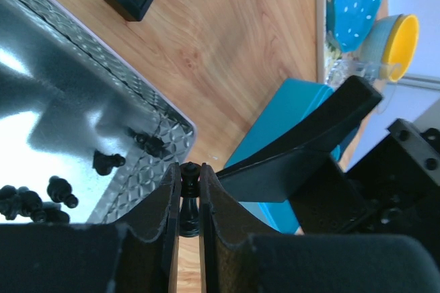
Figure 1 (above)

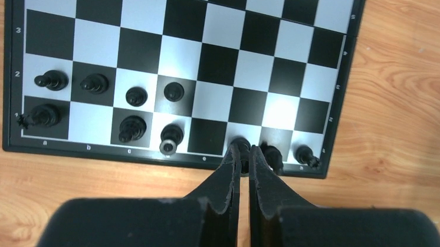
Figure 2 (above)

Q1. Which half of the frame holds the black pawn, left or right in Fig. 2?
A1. Left

